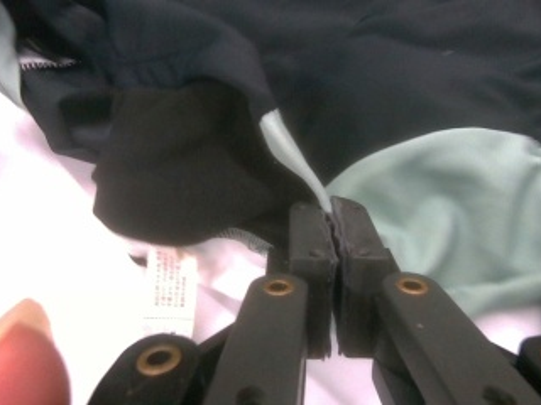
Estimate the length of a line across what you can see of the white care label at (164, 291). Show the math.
Real size ≈ 2.2 cm
Edges: (145, 290), (196, 293)
Size in pixels = sqrt((196 - 145)^2 + (293 - 290)^2) = 51 px
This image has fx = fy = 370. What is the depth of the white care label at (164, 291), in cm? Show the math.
Depth = focal length * real size / size in pixels = 370 * 2.2 / 51 = 16.0 cm
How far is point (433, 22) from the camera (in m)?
0.204
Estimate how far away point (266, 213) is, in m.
0.128
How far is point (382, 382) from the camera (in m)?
0.072
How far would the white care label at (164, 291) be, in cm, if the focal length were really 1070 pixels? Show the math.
Depth = focal length * real size / size in pixels = 1070 * 2.2 / 51 = 46.2 cm
